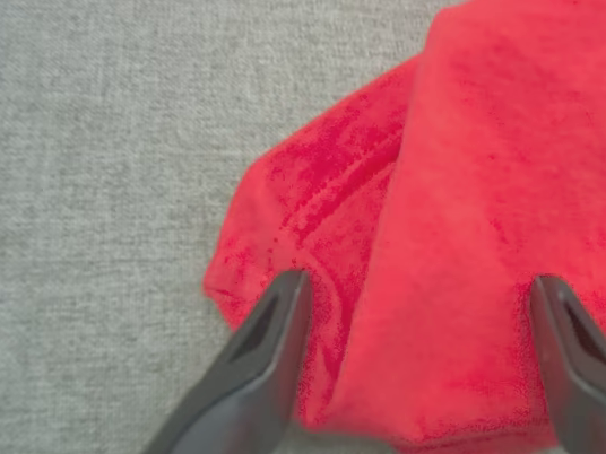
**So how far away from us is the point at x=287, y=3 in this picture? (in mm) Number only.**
145

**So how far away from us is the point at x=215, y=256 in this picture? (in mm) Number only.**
111

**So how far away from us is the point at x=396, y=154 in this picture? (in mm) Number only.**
109

